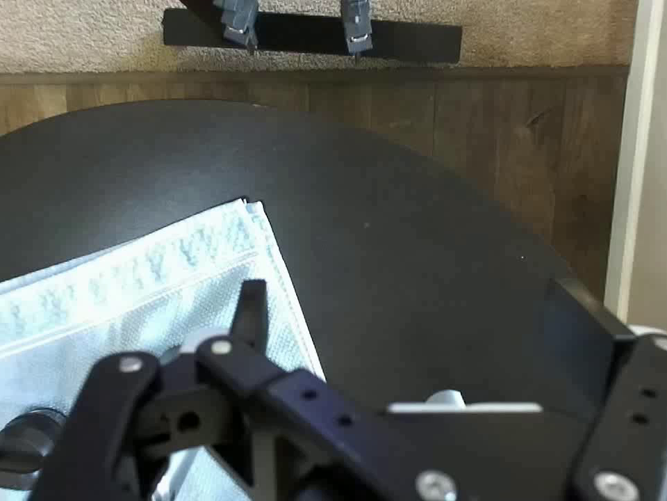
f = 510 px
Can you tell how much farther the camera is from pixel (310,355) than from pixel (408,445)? roughly 47.9 cm
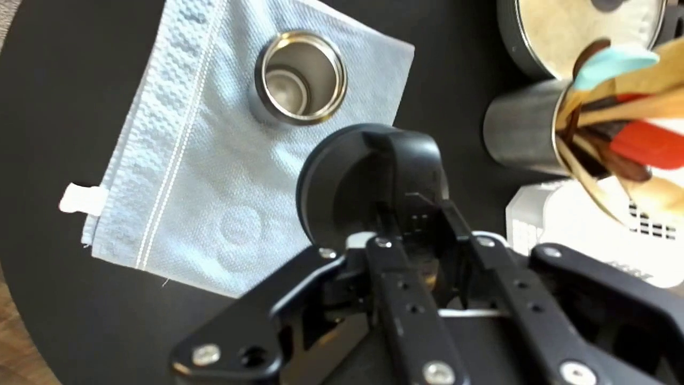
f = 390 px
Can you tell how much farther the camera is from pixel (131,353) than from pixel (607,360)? roughly 46.5 cm
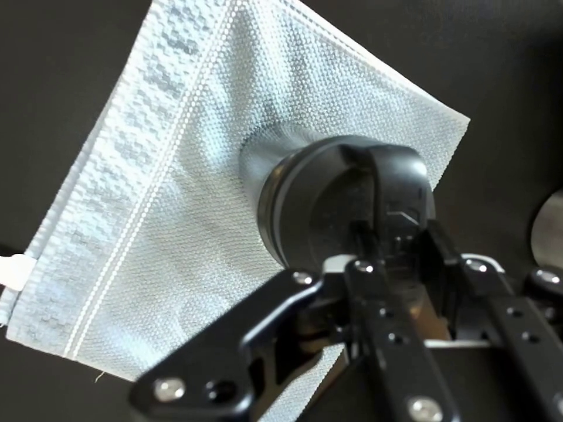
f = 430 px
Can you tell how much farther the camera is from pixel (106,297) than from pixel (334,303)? roughly 33.2 cm
